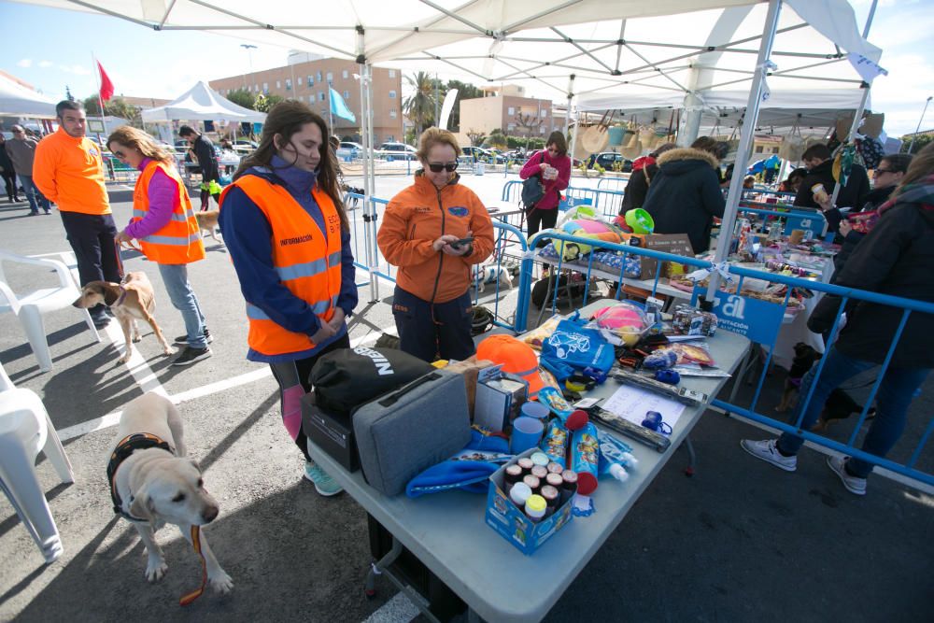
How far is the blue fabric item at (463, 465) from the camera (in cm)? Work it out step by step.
Endpoints: (417, 496), (493, 435)
True span ≈ 32.4 cm
Span in pixels = √((493 - 417)² + (496 - 435)²) = 97 px
Focal length ≈ 420 px
Distance from the camera = focal length · true span / span in pixels = 420 · 32.4 / 97 = 140.3 cm
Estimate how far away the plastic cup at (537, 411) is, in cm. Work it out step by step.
Endpoints: (521, 406), (549, 412)
True span ≈ 11.7 cm
Span in pixels = √((549 - 521)² + (412 - 406)²) = 29 px
Distance from the camera = focal length · true span / span in pixels = 420 · 11.7 / 29 = 169.4 cm
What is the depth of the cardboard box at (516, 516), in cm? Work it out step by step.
Endpoints: (510, 543), (574, 489)
True span ≈ 24.4 cm
Span in pixels = √((574 - 510)² + (543 - 489)²) = 84 px
Distance from the camera = focal length · true span / span in pixels = 420 · 24.4 / 84 = 122.0 cm
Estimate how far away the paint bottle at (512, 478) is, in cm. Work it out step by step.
Endpoints: (509, 464), (509, 493)
True span ≈ 9.1 cm
Span in pixels = 493 - 464 = 29 px
Distance from the camera = focal length · true span / span in pixels = 420 · 9.1 / 29 = 131.8 cm
